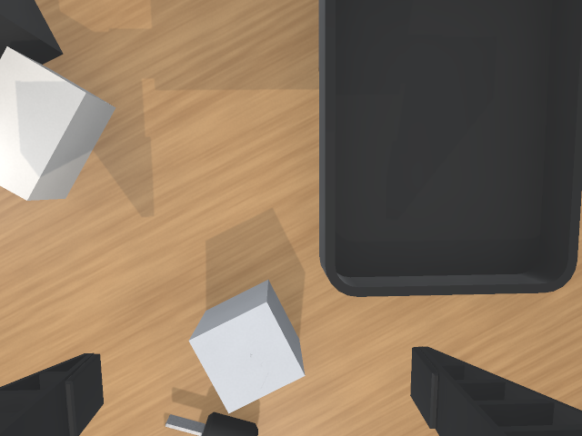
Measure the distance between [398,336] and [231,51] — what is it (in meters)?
0.149

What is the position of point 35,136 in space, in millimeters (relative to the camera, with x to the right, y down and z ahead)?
(-93, -30, 129)

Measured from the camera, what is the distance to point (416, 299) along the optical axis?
0.541 feet

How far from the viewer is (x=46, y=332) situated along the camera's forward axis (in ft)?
0.522

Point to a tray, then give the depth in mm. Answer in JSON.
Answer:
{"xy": [449, 145], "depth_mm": 157}

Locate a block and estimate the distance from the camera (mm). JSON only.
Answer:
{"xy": [248, 346], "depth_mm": 131}

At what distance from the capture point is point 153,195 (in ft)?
0.511

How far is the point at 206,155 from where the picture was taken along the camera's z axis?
6.12 inches

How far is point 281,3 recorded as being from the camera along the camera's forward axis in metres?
0.151

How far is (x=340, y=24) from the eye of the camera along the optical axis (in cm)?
15.0

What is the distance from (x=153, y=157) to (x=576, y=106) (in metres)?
0.176

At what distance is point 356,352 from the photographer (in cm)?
16.6

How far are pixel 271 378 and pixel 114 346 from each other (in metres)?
0.079

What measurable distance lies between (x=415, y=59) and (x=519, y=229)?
0.295 ft

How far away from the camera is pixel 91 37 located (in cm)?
14.9

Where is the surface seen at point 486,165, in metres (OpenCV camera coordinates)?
(0.088, -0.023, 0.158)
